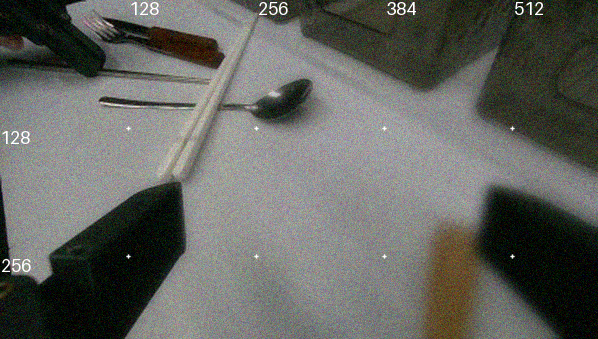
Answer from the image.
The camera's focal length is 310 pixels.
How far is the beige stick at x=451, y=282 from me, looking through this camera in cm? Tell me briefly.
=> Around 11.8 centimeters.
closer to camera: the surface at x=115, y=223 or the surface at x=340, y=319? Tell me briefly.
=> The surface at x=115, y=223, it seems.
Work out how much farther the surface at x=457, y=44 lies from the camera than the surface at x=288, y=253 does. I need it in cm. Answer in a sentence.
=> It's 6.0 centimeters deeper.
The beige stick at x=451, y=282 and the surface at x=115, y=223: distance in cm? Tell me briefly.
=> Around 11.6 centimeters, point to point.
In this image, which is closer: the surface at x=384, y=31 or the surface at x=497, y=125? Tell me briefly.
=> Closer: the surface at x=497, y=125
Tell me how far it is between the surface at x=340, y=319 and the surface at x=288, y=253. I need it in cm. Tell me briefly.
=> Around 3.8 centimeters, point to point.
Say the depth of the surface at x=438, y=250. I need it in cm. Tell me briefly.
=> Close to 13.0 centimeters.
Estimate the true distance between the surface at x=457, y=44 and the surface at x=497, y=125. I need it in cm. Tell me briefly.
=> Straight line: 6.3 centimeters.
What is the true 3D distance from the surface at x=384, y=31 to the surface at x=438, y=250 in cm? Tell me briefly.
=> Estimated: 16.1 centimeters.
